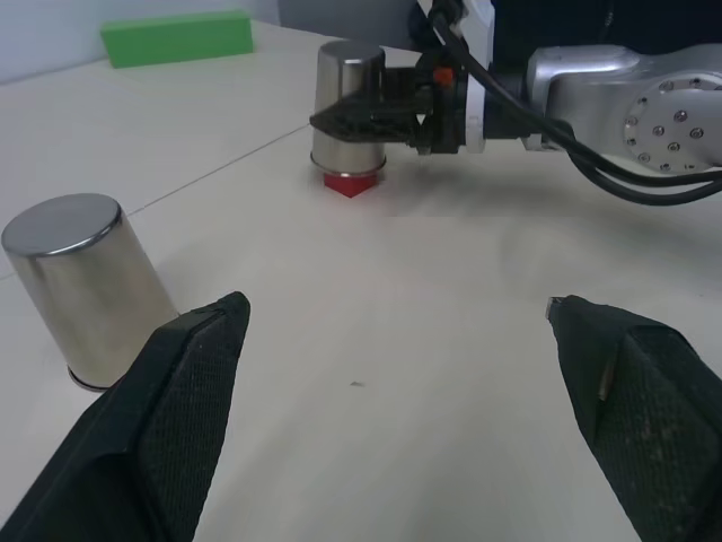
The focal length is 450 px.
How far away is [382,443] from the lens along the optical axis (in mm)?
192

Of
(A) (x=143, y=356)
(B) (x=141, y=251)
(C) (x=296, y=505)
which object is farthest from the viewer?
(B) (x=141, y=251)

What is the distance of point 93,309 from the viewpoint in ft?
0.651

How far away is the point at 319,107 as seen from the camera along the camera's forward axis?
0.319 meters

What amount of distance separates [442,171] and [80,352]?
11.43 inches

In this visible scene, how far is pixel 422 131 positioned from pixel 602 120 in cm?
10.6

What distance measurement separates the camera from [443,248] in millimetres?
299

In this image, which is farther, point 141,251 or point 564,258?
point 564,258

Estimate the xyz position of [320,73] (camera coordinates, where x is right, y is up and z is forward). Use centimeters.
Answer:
(-2.7, 13.6, 30.3)

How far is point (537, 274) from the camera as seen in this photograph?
0.278 meters

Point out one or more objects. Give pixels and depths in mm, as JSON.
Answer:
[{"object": "red block", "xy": [353, 182], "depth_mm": 345}, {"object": "cup", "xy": [342, 79], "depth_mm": 291}]

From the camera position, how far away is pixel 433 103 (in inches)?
10.86

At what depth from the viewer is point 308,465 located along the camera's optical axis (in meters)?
0.186

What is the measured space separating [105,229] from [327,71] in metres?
0.180

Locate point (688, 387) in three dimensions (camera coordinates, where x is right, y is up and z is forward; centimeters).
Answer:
(4.6, -1.6, 6.2)

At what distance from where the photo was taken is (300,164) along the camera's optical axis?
392mm

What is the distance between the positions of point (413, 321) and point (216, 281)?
125 millimetres

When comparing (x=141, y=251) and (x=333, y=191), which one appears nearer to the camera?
(x=141, y=251)
